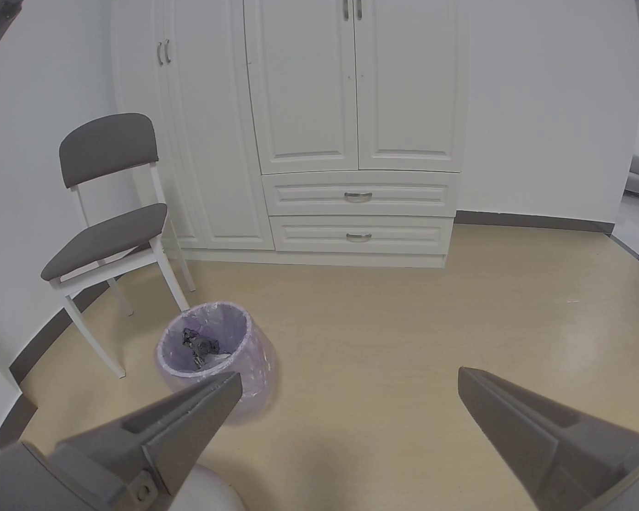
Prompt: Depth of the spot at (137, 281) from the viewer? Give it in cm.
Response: ~119 cm

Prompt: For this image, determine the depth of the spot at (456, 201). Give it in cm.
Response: ~83 cm

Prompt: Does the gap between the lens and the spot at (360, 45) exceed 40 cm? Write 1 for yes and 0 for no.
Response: 1

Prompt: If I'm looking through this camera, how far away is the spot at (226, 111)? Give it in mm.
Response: ~846 mm

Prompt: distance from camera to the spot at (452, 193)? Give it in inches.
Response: ~32 in

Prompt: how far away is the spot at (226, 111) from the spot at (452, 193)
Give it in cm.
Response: ~96 cm

